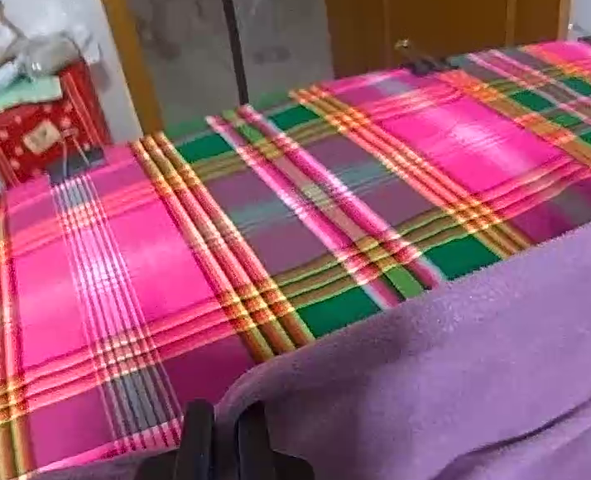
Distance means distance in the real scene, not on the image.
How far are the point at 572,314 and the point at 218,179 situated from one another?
25.6cm

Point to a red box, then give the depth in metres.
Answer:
(40, 132), 1.017 metres

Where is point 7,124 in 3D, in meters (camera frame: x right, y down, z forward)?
(-0.613, -0.265, 0.960)

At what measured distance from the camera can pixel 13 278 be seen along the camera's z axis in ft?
0.96

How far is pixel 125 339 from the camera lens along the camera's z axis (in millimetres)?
246

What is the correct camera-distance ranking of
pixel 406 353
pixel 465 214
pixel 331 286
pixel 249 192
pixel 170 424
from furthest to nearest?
pixel 249 192, pixel 465 214, pixel 331 286, pixel 170 424, pixel 406 353

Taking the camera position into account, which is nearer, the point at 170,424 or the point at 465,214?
the point at 170,424

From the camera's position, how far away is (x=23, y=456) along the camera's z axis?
0.20 m

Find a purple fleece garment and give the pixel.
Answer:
[524,417]

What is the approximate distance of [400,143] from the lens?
14.15 inches

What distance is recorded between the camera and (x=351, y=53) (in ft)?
5.92

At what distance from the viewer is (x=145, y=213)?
0.33m

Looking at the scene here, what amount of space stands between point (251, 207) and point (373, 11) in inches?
58.27

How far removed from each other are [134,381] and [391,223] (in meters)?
0.17

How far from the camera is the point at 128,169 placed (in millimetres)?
373

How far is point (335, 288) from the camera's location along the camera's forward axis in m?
0.26

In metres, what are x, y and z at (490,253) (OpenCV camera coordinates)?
(0.108, 0.006, 0.268)

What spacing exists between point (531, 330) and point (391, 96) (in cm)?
31.0

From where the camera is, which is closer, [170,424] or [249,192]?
[170,424]
